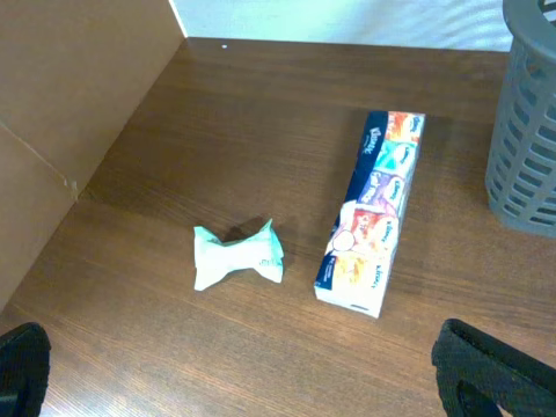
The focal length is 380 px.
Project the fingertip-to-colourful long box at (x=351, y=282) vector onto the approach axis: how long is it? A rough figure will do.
26 centimeters.
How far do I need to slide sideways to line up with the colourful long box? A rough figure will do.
11 centimeters right.
